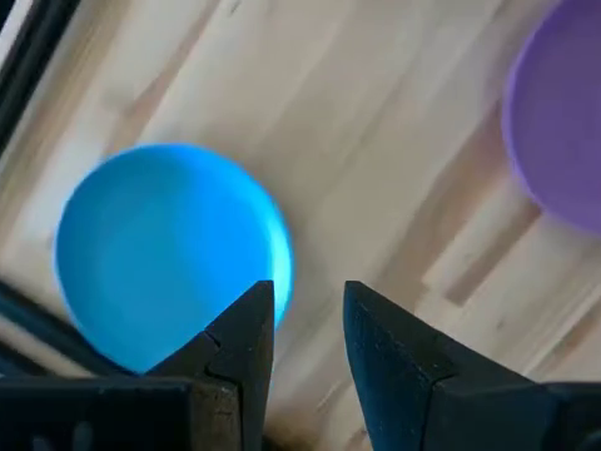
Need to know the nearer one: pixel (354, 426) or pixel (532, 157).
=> Pixel (532, 157) is the nearer one.
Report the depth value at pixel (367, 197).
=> Looks like 13.5 inches.
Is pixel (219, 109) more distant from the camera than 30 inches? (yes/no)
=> no
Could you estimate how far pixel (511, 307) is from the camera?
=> The depth is 14.2 inches.
